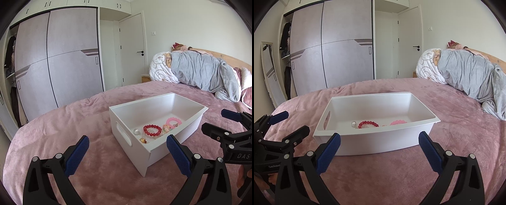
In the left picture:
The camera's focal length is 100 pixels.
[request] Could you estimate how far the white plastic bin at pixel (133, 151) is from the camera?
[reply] Maybe 188 millimeters.
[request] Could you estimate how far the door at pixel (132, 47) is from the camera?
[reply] Maybe 2017 millimeters.
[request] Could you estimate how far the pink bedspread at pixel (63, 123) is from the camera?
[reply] Maybe 353 millimeters.
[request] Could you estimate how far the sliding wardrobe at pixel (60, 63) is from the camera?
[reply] Maybe 1126 millimeters.
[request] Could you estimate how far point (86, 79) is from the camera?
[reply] Maybe 1530 millimeters.
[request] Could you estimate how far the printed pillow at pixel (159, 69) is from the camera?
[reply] Maybe 964 millimeters.
